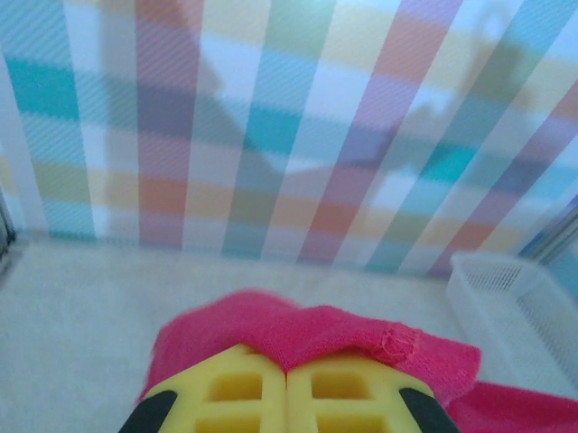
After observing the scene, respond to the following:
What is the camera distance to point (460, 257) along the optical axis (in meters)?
0.79

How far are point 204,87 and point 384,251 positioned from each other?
54.4cm

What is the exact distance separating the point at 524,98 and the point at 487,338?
0.44 m

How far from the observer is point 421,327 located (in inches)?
29.71

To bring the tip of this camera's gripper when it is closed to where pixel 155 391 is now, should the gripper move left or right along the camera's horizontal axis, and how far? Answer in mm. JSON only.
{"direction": "left", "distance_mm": 24}

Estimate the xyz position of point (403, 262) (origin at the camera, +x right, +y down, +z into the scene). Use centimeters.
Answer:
(29.6, 11.2, 87.7)

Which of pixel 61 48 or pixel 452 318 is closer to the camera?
pixel 61 48

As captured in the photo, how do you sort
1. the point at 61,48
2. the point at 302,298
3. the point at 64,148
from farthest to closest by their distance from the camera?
1. the point at 302,298
2. the point at 64,148
3. the point at 61,48

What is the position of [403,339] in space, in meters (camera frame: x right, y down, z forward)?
(0.025, 0.025, 0.073)

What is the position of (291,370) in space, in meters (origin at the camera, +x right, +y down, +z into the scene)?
(0.001, 0.030, 0.070)

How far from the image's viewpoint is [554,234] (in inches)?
33.22

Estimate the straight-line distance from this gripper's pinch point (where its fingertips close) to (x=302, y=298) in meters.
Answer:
0.66

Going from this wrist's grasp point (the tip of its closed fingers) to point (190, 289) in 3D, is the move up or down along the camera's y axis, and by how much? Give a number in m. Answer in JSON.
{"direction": "down", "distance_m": 0.103}

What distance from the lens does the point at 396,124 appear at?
62.0 cm

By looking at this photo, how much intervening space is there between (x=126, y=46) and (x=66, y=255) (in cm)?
40.8

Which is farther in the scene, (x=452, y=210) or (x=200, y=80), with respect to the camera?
(x=452, y=210)

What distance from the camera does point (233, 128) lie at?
0.60m

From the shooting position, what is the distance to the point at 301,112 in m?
0.59

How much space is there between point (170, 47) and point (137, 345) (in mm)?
467

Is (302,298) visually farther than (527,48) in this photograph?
Yes

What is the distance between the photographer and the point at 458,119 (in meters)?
0.62

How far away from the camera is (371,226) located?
2.571 ft

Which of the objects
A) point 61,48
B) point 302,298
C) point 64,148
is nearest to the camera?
point 61,48

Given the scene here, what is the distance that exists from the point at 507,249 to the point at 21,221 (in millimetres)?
1100

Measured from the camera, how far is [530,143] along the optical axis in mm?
672

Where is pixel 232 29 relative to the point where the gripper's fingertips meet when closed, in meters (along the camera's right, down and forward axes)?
(-0.073, -0.300, 0.402)

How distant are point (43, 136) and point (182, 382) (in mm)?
656
